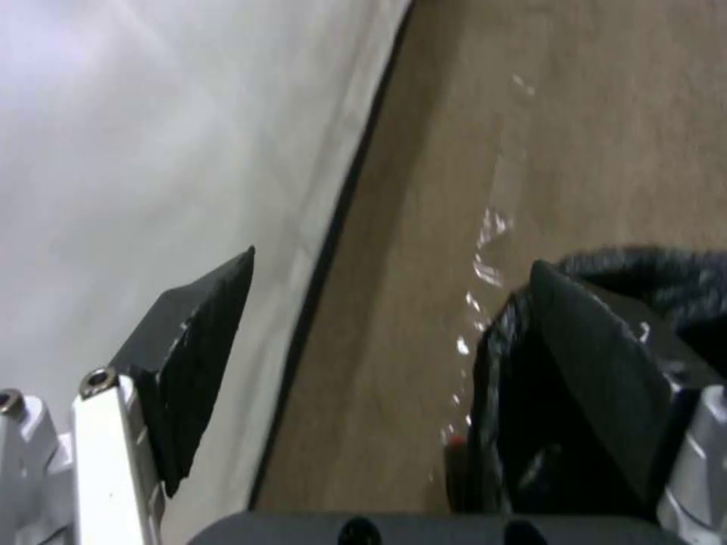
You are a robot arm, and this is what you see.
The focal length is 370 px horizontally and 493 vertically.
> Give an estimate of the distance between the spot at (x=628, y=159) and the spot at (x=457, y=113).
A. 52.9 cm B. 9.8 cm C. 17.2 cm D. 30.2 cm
D
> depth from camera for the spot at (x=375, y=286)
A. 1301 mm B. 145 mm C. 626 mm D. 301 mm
C
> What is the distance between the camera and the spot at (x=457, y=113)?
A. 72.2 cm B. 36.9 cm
A
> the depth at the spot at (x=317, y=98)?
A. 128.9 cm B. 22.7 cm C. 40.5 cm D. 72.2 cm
B
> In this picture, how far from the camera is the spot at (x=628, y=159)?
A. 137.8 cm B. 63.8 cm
B
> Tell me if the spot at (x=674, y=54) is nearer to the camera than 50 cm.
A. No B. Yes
A
